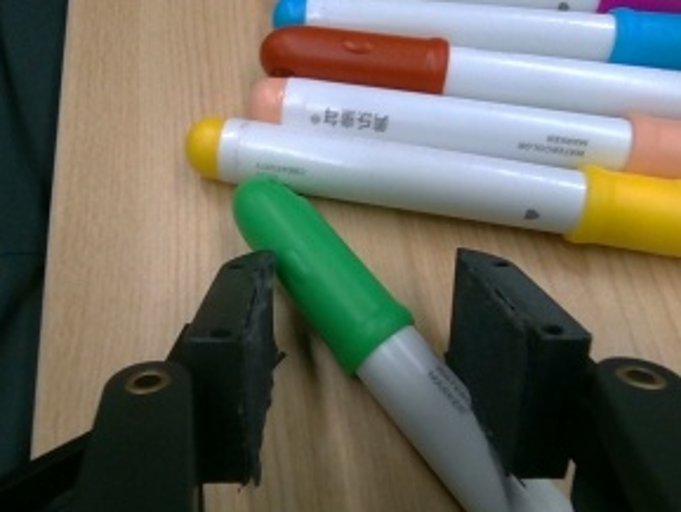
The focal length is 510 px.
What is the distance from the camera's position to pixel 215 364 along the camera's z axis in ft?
0.216

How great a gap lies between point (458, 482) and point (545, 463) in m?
0.025

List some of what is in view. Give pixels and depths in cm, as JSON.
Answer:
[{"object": "green marker", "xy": [324, 277], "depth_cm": 10.3}]

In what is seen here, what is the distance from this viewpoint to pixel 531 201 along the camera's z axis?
0.111 m

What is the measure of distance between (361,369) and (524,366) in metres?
0.039

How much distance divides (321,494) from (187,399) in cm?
5.0

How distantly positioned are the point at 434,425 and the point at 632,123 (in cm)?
8.4

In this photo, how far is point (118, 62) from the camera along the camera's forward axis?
14.4cm

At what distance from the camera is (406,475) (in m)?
0.100

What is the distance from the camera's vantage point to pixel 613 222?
111 mm

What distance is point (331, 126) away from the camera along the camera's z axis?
12.0 cm

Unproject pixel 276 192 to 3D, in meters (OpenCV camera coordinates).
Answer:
(-0.014, -0.014, 0.112)

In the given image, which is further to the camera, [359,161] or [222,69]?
[222,69]

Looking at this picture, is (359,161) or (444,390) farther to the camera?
(359,161)

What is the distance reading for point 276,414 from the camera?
0.341 feet

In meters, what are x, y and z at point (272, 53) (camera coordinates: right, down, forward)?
(-0.017, -0.051, 0.129)

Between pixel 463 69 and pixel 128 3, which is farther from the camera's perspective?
pixel 128 3

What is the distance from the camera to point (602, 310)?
11.5 centimetres
